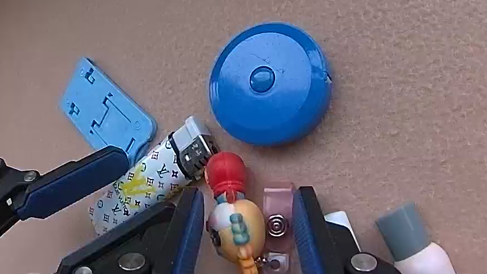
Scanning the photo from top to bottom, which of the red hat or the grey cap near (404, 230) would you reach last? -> the grey cap
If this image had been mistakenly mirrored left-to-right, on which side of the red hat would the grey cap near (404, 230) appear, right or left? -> left
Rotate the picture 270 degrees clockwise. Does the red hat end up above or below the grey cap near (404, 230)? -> below
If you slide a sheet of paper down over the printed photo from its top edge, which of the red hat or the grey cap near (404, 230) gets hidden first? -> the red hat
